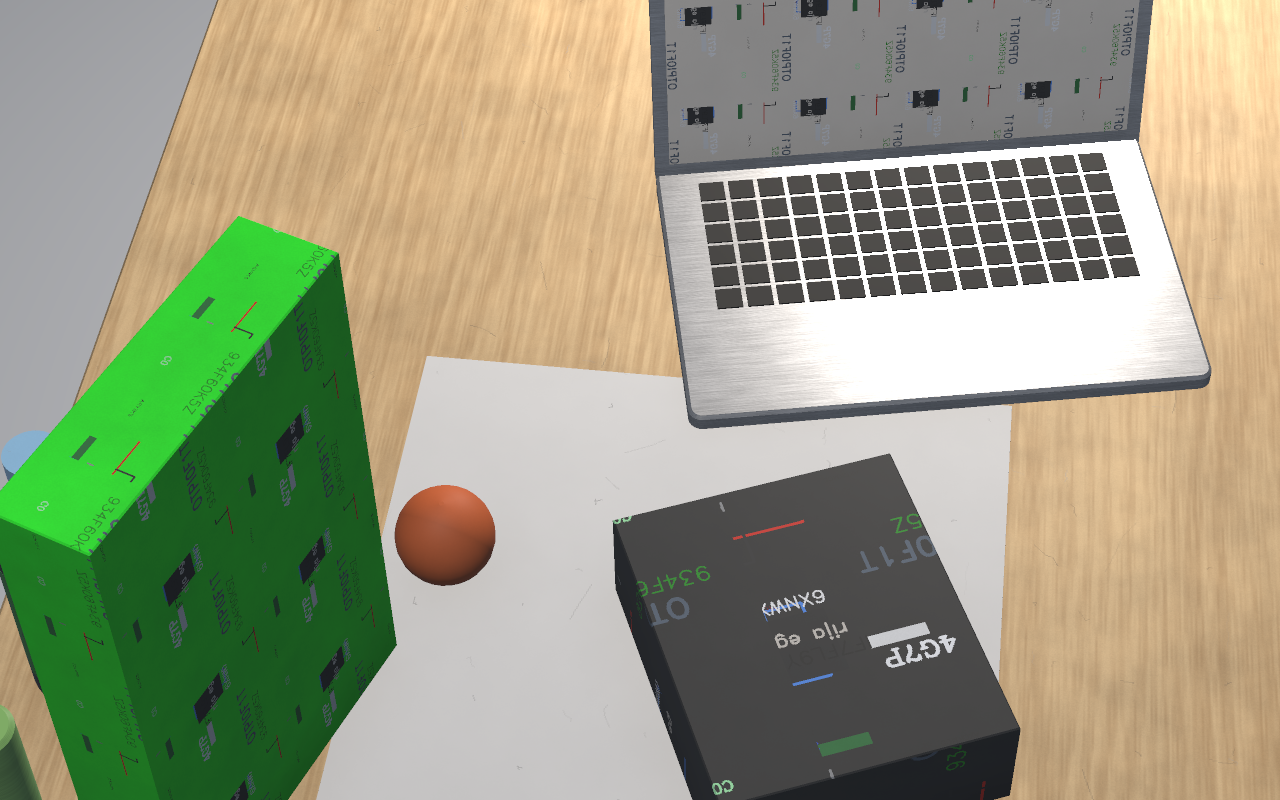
(1) Going by depth from the camera, is point column 831, row 2 the nearer one relative to the box near column 813, row 645? (yes/no)
Solution: No
(2) please estimate depth for the ball near column 445, row 535
I need it in meters. No need to be exact.
Solution: Roughly 1.4m
(3) Quick one: depth of the laptop near column 911, row 207 (meters)? No need to be exact.
Solution: Roughly 1.7m
(4) How far away from the viewer does point column 1165, row 358 sit (meters)? No need to be exact.
Solution: Roughly 1.6m
(5) What depth does the camera see point column 808, row 705 at (meters)? No need to be exact.
Solution: Roughly 1.3m
